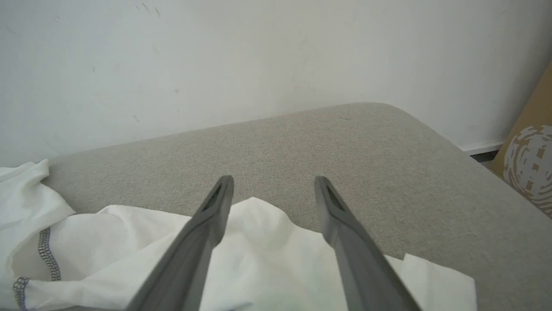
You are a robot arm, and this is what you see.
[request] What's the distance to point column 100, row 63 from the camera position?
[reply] About 42.8 cm.
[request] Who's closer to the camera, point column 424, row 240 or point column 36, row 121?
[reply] Point column 424, row 240.
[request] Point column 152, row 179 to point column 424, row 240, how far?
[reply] About 29.7 cm.
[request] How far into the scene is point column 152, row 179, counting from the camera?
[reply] About 27.0 cm.
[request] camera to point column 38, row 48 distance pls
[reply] About 39.9 cm.
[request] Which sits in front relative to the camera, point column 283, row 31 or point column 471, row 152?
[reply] Point column 283, row 31.
